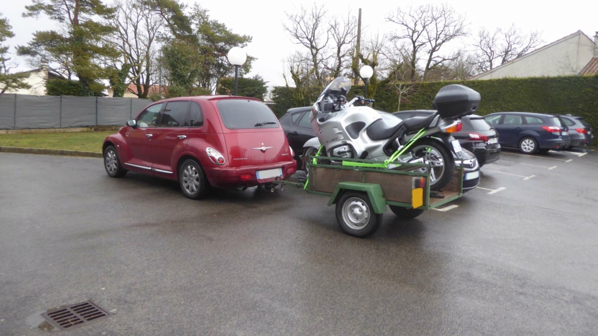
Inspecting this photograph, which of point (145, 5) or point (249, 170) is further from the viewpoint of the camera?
point (145, 5)

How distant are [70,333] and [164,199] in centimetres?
439

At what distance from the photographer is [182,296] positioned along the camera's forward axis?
12.3 ft

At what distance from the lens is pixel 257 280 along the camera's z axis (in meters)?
4.12

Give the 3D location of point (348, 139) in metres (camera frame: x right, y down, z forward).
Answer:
(0.75, -0.43, 6.68)

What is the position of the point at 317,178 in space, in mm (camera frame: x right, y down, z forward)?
(248, 138, 5957)

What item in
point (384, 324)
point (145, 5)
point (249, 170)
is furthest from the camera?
point (145, 5)

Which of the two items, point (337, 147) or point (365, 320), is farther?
point (337, 147)

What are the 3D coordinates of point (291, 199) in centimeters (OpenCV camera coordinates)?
(-13, 55, 770)

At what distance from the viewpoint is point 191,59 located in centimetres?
2495

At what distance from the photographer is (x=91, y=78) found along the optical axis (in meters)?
24.3

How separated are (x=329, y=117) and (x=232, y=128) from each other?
5.13ft

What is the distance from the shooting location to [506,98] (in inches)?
813

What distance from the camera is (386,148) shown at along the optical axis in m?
6.39

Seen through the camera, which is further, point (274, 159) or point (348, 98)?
point (348, 98)

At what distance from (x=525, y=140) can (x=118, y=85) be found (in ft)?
75.5

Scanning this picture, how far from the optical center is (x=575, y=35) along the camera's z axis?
95.0ft

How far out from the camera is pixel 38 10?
2520 cm

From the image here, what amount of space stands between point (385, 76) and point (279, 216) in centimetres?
3051

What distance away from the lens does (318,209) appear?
702cm

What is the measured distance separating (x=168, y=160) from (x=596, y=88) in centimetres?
1839

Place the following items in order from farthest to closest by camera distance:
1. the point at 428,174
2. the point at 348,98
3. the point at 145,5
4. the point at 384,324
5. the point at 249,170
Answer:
the point at 145,5, the point at 348,98, the point at 249,170, the point at 428,174, the point at 384,324

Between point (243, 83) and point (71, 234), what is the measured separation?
3729 centimetres
